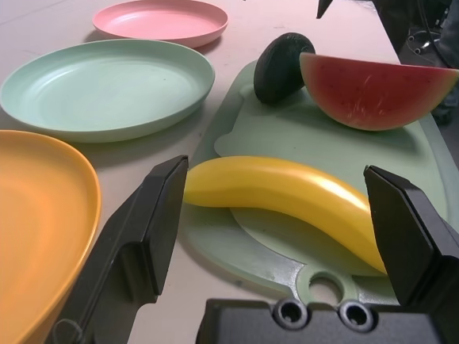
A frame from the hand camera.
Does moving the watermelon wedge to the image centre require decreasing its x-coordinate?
Yes

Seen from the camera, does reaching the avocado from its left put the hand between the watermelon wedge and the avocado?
No

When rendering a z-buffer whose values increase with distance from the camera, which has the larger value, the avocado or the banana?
The avocado

